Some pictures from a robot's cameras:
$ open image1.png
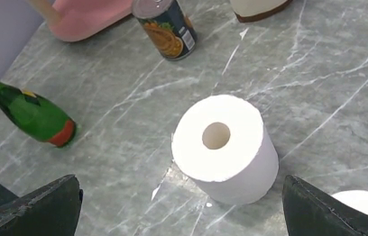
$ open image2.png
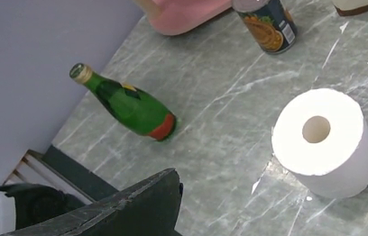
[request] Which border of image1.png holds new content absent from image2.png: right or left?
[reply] Right.
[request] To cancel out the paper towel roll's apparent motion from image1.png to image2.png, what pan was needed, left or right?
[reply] Right.
